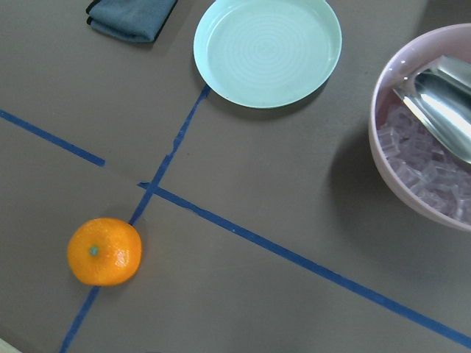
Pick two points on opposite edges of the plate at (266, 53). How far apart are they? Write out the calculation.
True span ≈ 18.3 cm
Opposite edges: (193, 54), (339, 54)
Span in the image = 339 − 193 = 146 px
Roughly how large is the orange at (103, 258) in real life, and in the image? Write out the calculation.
True span ≈ 6.9 cm
Opposite edges: (101, 285), (107, 217)
Span in the image = √((107 − 101)² + (285 − 217)²) = 68 px
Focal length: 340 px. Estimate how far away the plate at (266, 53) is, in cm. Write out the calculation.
Depth = focal length × true span / span in the image = 340 × 18.3 / 146 = 42.6 cm
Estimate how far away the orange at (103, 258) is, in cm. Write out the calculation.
Depth = focal length × true span / span in the image = 340 × 6.9 / 68 = 34.5 cm
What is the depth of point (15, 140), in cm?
45.5
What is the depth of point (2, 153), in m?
0.45
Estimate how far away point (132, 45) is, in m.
0.47
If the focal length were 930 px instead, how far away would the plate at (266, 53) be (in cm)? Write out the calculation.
Depth = focal length × true span / span in the image = 930 × 18.3 / 146 = 116.6 cm
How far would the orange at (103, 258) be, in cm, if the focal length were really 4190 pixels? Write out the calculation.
Depth = focal length × true span / span in the image = 4190 × 6.9 / 68 = 425.2 cm
